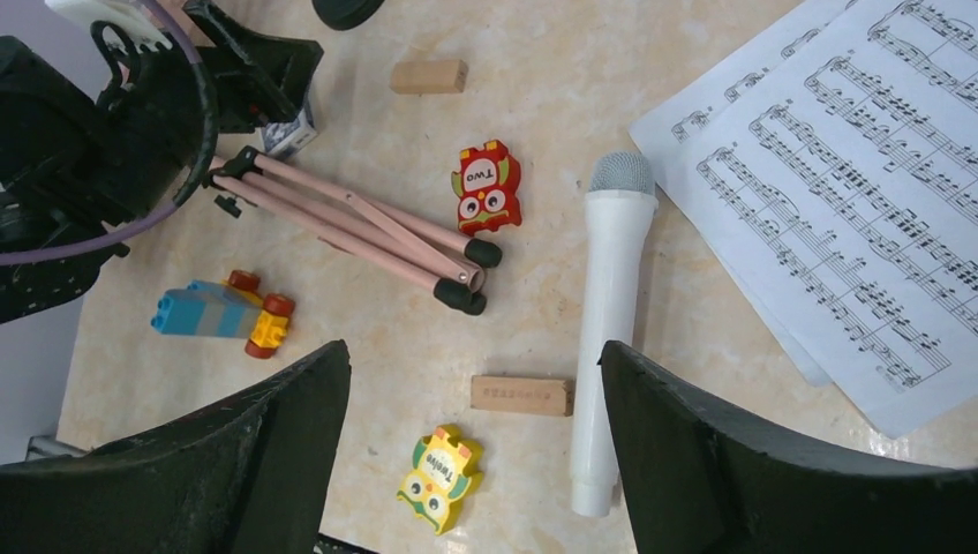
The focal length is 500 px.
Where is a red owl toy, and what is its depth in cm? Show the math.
Pixel: (487, 181)
Edges: (482, 149), (493, 231)
Size in the image = sqrt((493 - 482)^2 + (231 - 149)^2) = 83 px
Physical size ≈ 6.6 cm
Depth = focal length * physical size / size in the image = 500 * 6.6 / 83 = 39.8 cm
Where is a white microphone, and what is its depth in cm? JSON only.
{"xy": [619, 199], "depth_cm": 31.1}
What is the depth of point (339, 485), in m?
0.44
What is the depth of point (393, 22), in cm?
50.0
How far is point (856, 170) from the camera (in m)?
0.29
